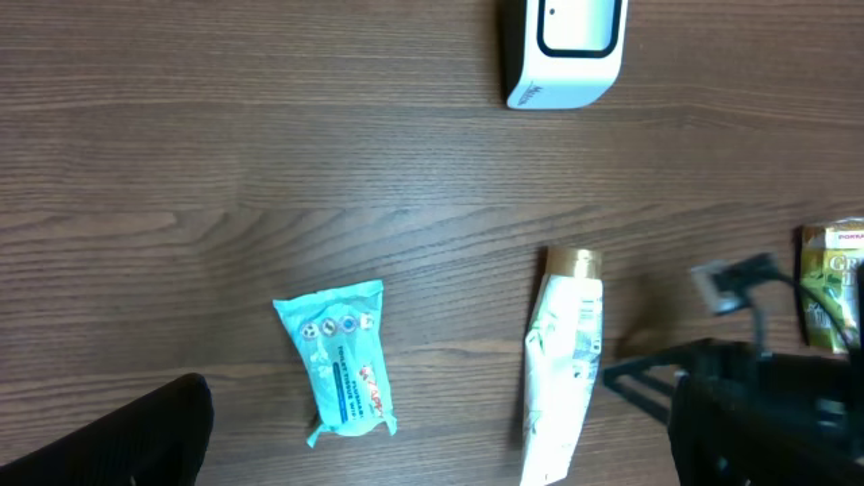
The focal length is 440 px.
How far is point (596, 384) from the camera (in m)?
0.419
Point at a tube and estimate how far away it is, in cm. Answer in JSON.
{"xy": [564, 331], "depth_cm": 39.0}
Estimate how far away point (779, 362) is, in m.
0.299
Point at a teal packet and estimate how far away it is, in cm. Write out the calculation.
Position in the image: (331, 317)
Edge pixels: (327, 291), (357, 435)
Span in the image = √((357 - 327)² + (435 - 291)²) = 147 px
Real span ≈ 11.7 cm
Depth = focal length · real span / span in the image = 440 · 11.7 / 147 = 35.0 cm
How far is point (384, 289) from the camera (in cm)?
38.0
